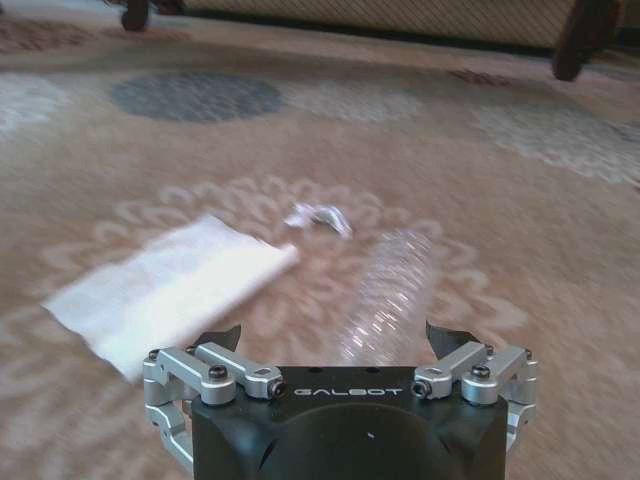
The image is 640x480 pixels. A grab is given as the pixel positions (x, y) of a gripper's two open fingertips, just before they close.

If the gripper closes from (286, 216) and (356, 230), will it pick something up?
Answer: Yes

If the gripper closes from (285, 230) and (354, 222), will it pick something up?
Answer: Yes

